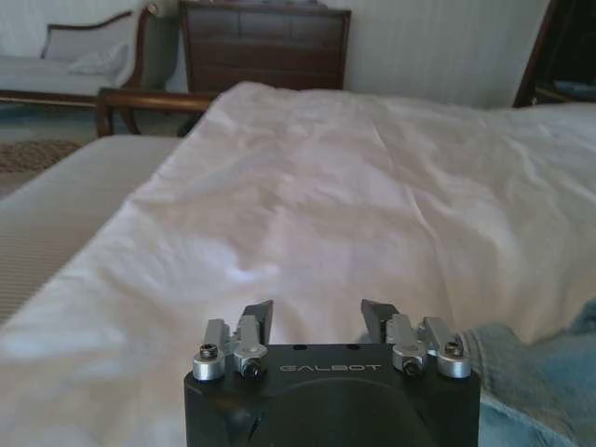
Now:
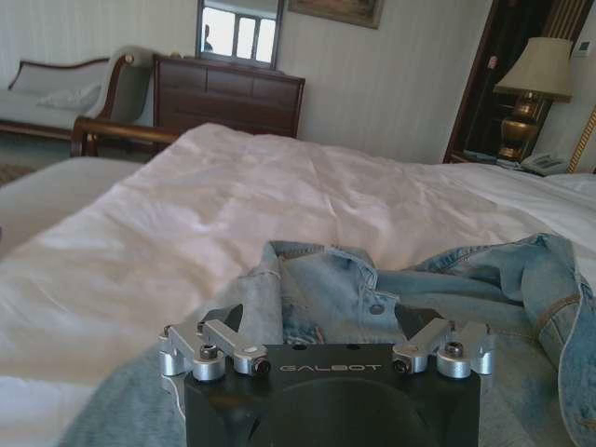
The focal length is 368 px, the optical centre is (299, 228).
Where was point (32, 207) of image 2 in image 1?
[50, 213]
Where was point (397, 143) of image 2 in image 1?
[460, 78]
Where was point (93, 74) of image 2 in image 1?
[120, 32]
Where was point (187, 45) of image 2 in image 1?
out of view
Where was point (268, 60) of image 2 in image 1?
out of view
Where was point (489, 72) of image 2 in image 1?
out of view
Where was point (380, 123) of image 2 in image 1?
[440, 55]
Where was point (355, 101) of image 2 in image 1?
[410, 32]
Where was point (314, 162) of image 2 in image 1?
[378, 127]
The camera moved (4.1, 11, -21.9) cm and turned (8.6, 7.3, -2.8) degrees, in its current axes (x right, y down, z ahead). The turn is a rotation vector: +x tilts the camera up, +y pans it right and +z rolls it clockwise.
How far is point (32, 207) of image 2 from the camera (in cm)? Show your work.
Match in image 1: (50, 213)
Lens distortion: small
Corrected for the turn = (50, 213) rotated by (-8.6, -7.3, 2.8) degrees = (-26, 255)
Parallax in x = -26 - 32 = -58 px
Pixels from centre = -26 - 299 = -325 px
Depth = (focal length * move right - pixels from centre * move ahead) / parallax = (368 * 4.1 - (-325) * (-21.9)) / (-58) = (1508.8 - 7117.5) / (-58) = -5608.7 / (-58) = 96.7 cm
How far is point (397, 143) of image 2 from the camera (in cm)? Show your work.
Match in image 1: (460, 78)
Lens distortion: small
Corrected for the turn = (460, 78) rotated by (-8.6, -7.3, 2.8) degrees = (406, 150)
Parallax in x = 406 - 397 = 9 px, too small to triangulate
Depth ≈ 371.4 cm
